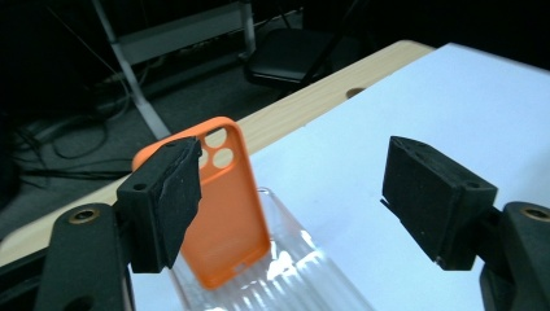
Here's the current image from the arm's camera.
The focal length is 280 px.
What is the depth value of the spot at pixel (136,104)?
a: 0.8 meters
b: 1.5 meters
b
camera to the spot at pixel (468,78) distance pls
a: 0.7 meters
b: 1.0 meters
c: 1.5 meters
d: 0.5 meters
d
Nearer to camera: the spot at pixel (372,25), or the spot at pixel (297,268)?
a: the spot at pixel (372,25)
b: the spot at pixel (297,268)
b
The spot at pixel (90,141) is how far from the camera?
a: 0.5 meters
b: 0.8 meters
c: 2.3 meters
d: 1.4 meters
d
Which object, the spot at pixel (357,271) or the spot at pixel (36,71), has more distance to the camera?
a: the spot at pixel (357,271)
b: the spot at pixel (36,71)
b
What distance is there between the spot at pixel (136,104) and the spot at pixel (468,78)?
a: 0.3 meters
b: 1.5 meters
c: 0.7 meters
b
